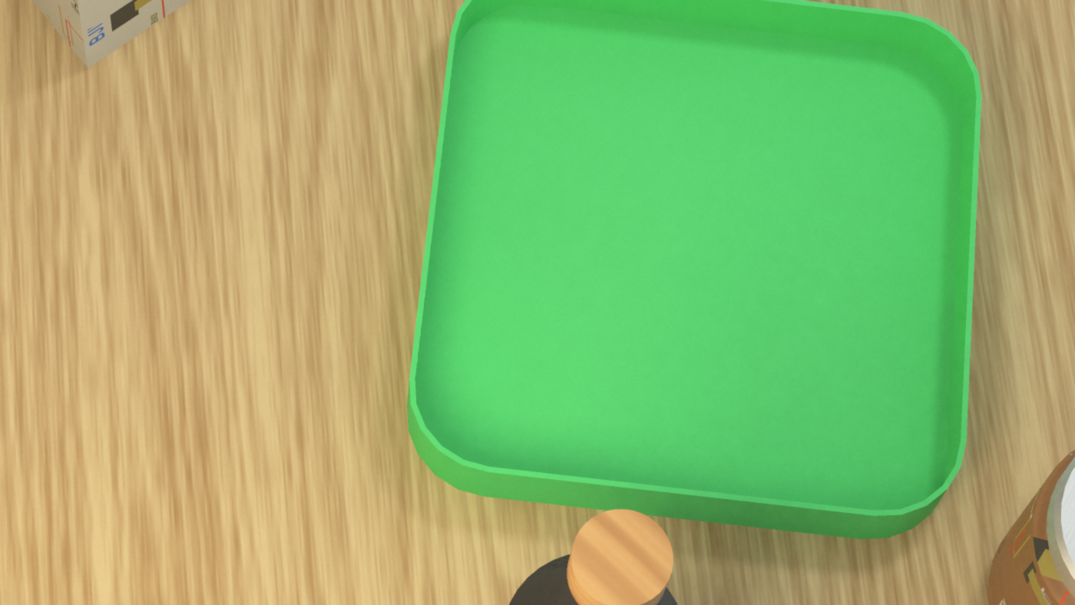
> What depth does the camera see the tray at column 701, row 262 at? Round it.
Roughly 1.17 meters.
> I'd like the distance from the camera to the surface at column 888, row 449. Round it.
Roughly 1.14 meters.
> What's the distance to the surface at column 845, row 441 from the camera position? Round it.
Roughly 1.14 meters.
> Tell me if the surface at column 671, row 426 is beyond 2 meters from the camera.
No.
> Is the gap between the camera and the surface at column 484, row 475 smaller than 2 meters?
Yes.
